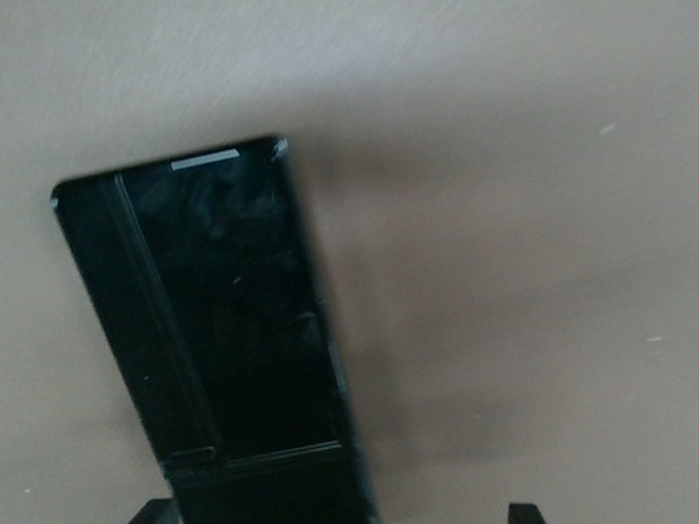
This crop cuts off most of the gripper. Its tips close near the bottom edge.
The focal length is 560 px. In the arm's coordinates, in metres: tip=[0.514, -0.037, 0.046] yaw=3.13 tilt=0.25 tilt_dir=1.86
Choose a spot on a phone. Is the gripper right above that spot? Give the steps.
Phone: pixel (190, 249)
Going straight down, the gripper lands at: (346, 454)
Offset right in the picture ~ -0.043 m
Offset up in the picture ~ 0.074 m
Picture right, in the arm's axes = (cos(yaw), sin(yaw)) = (cos(3.13), sin(3.13)) = (-1.000, 0.012)
Picture up, in the arm's axes = (-sin(yaw), cos(yaw)) = (-0.012, -1.000)
Move = offset right * picture right + offset up * picture up = -0.043 * (-1.000, 0.012) + 0.074 * (-0.012, -1.000) = (0.042, -0.075) m
Goal = tip + move = (0.514, -0.037) + (0.042, -0.075) = (0.556, -0.112) m
Length of the move = sqrt(0.042**2 + (-0.075)**2) = 0.086 m
Lined up (within 0.02 m)? 0.086 >= 0.02, so no
